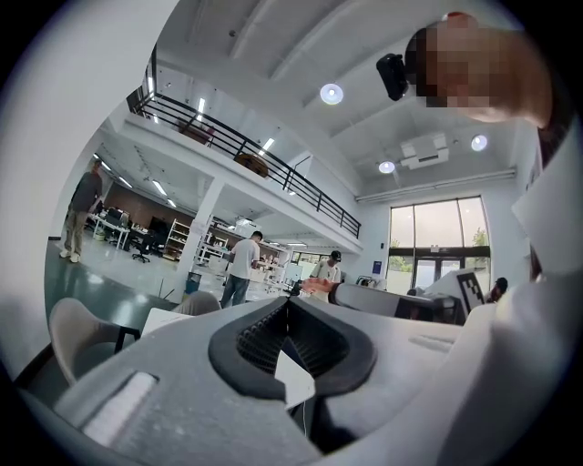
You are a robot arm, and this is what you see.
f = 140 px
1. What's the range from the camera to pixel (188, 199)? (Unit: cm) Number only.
470.3
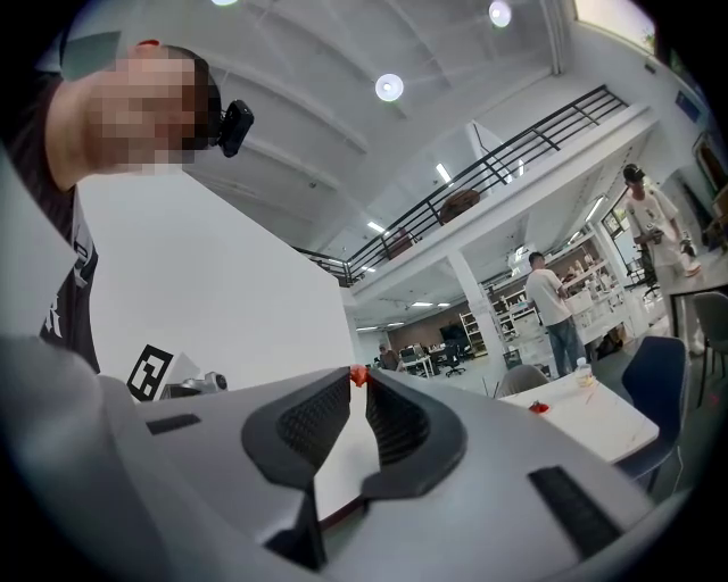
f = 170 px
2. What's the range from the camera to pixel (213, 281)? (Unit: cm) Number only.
82.0
